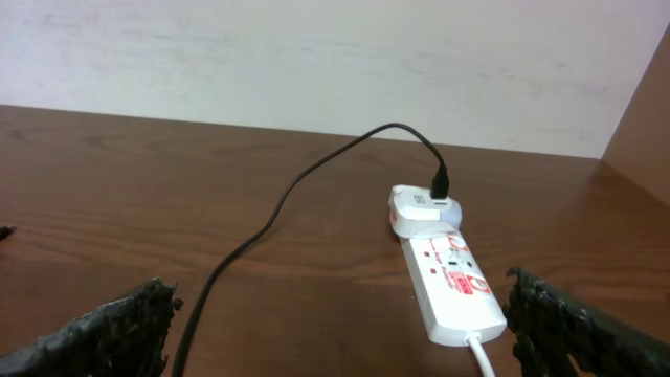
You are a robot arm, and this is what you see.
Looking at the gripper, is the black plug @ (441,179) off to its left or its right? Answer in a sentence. Aligning the TCP with the black plug @ (441,179) requires a shift to the right.
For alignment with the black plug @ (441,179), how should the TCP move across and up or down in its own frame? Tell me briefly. You'd move 111 mm right and 68 mm down.
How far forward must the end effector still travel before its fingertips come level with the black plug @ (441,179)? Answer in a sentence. Depth-wise, along the approach, the black plug @ (441,179) lies in front of the fingers by 251 mm.
